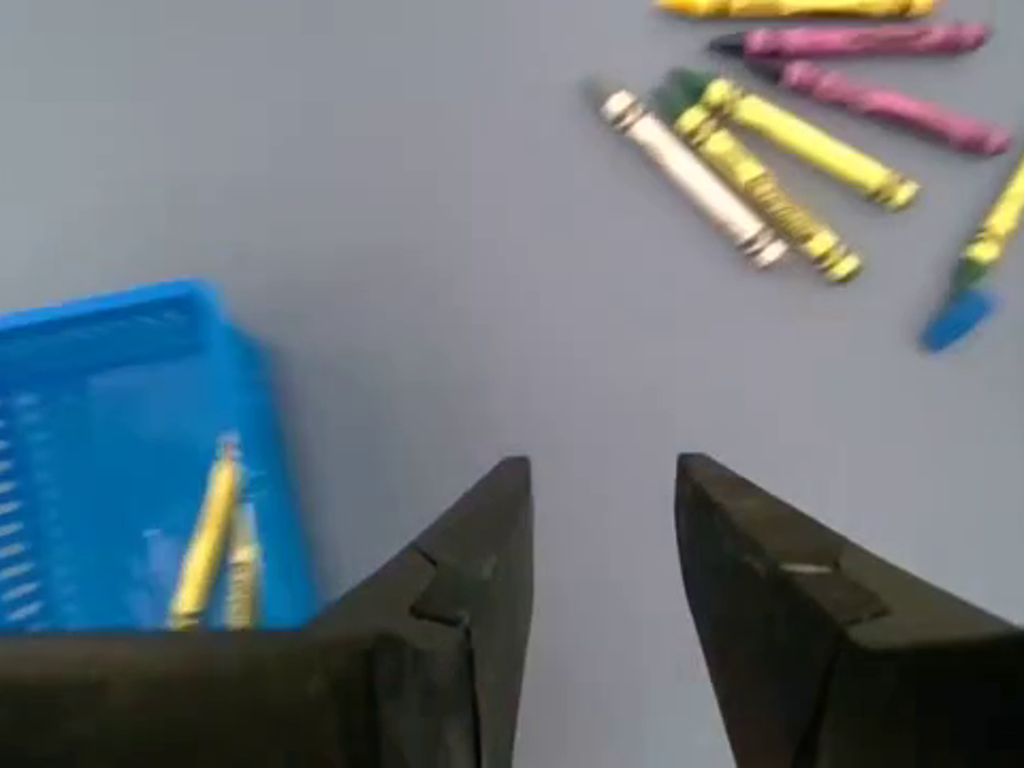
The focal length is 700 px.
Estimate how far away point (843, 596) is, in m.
0.06
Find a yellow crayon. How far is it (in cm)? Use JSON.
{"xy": [749, 109], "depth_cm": 23.1}
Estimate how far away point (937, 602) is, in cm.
6.4
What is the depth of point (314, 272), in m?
0.24
